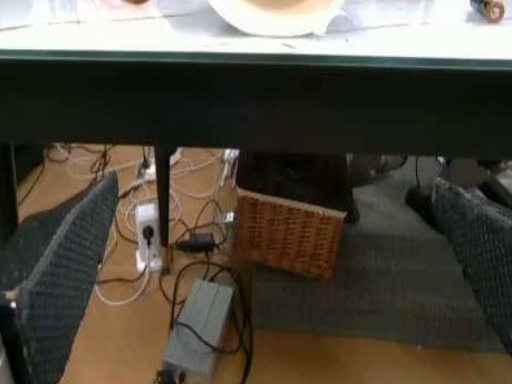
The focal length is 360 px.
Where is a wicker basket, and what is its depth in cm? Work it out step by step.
Location: (285, 233)
Opposite edges: (237, 223), (337, 246)
Apparent size = √((337 - 237)² + (246 - 223)²) = 103 px
Physical size ≈ 28.8 cm
Distance = focal length · physical size / apparent size = 360 · 28.8 / 103 = 100.7 cm
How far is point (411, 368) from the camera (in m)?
0.994
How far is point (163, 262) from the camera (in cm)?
125.1
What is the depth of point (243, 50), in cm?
18.9
